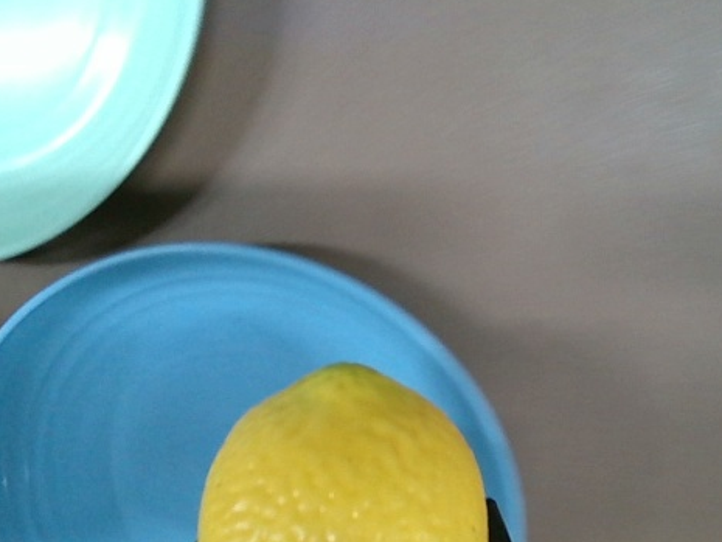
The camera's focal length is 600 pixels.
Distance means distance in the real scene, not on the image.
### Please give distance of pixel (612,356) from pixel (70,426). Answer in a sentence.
The distance from pixel (612,356) to pixel (70,426) is 191 mm.

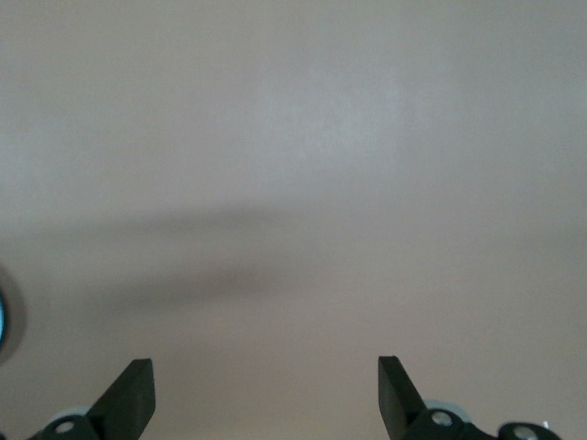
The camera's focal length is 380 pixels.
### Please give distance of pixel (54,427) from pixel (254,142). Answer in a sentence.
The distance from pixel (54,427) to pixel (254,142) is 461 mm.

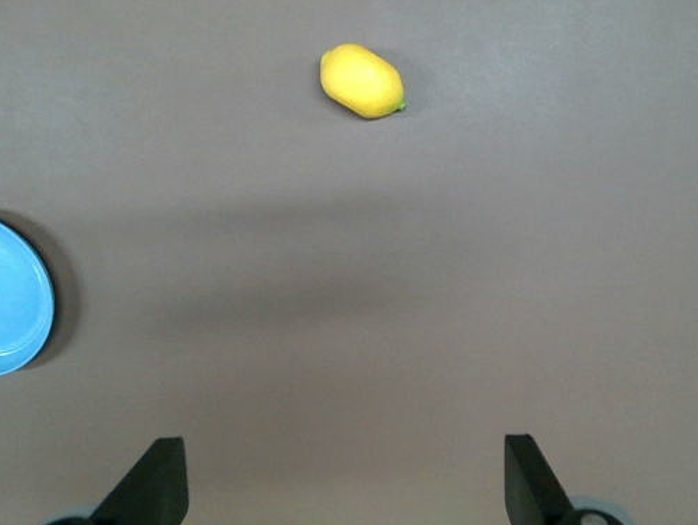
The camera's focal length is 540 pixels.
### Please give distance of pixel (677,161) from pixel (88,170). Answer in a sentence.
The distance from pixel (677,161) to pixel (88,170) is 638 mm.

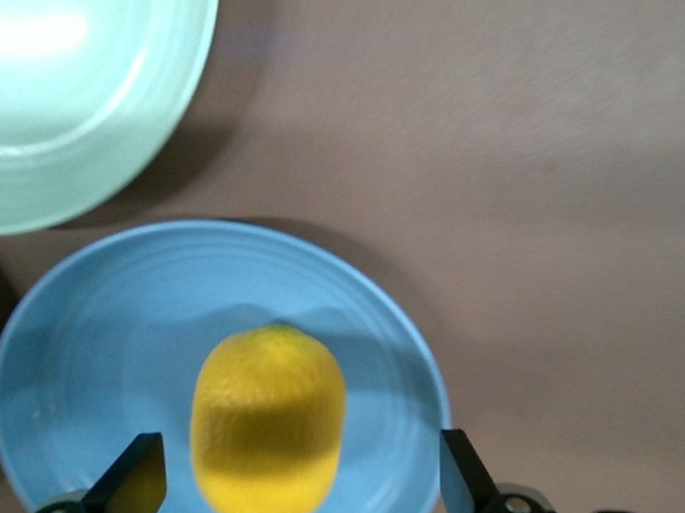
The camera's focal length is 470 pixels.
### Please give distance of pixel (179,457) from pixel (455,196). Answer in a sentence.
The distance from pixel (179,457) to pixel (455,196) is 176 mm.

